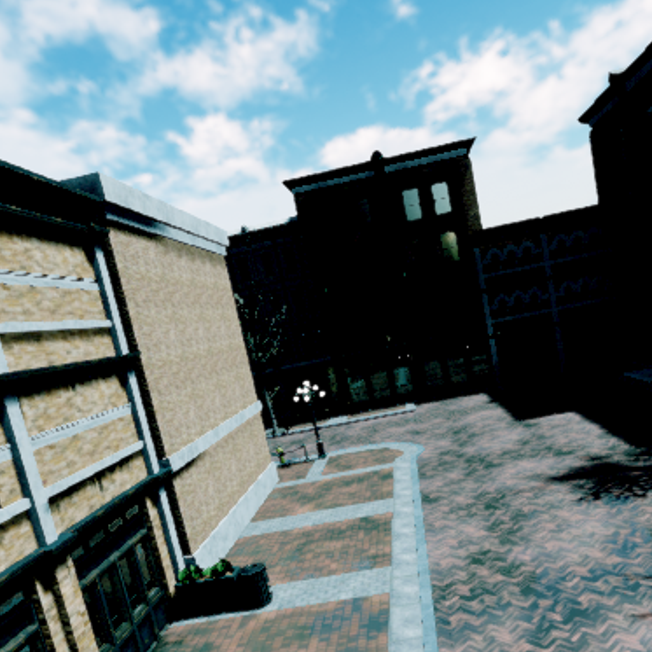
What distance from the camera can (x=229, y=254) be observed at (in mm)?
41101

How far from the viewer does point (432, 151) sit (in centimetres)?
3479

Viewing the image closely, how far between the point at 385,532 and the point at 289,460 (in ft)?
39.3

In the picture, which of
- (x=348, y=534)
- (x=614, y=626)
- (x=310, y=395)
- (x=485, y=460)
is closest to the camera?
(x=614, y=626)

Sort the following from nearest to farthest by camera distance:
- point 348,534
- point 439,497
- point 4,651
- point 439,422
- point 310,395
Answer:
point 4,651 → point 348,534 → point 439,497 → point 310,395 → point 439,422

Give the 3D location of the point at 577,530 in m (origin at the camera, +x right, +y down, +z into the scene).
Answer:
(6.16, 5.02, 12.75)

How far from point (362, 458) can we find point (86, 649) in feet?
51.6

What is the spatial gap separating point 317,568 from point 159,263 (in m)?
9.64

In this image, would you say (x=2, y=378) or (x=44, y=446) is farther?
(x=44, y=446)

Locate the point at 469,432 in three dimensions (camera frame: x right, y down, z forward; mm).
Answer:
(6641, 5009, 24951)

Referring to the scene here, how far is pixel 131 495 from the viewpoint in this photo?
38.4ft

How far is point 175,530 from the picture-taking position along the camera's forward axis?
46.5 ft

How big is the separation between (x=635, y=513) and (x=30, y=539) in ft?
43.2

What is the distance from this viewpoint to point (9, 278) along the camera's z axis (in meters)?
10.1

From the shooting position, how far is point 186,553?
14.2 m

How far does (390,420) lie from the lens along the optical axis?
31938 mm

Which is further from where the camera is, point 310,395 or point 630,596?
point 310,395

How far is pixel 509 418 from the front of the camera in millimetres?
25996

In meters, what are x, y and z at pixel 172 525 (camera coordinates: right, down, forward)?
(-3.65, 4.82, 13.11)

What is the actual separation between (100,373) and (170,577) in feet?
16.5

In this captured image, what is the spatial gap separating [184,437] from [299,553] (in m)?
4.51

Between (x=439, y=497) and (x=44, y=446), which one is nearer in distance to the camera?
(x=44, y=446)

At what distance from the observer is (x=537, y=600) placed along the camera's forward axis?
10.1 meters
